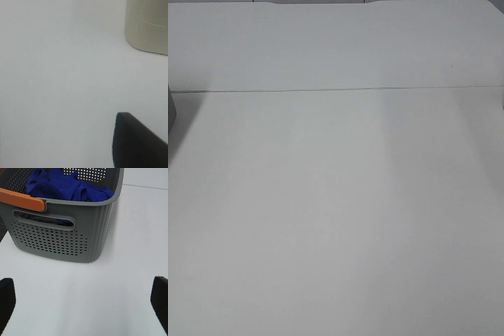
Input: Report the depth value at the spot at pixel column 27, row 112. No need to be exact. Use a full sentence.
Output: The spot at pixel column 27, row 112 sits 35 centimeters from the camera.
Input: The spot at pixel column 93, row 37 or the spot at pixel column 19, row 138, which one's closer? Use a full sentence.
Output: The nearer to the camera, of the spot at pixel column 19, row 138 and the spot at pixel column 93, row 37, is the spot at pixel column 19, row 138.
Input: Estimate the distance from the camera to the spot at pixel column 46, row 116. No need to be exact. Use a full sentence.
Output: The spot at pixel column 46, row 116 lies at roughly 35 centimeters from the camera.
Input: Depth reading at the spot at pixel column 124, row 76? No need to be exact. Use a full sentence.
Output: Relative to the camera, the spot at pixel column 124, row 76 sits at a depth of 39 centimeters.
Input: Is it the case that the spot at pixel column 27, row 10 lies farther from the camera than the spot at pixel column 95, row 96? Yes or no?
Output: yes
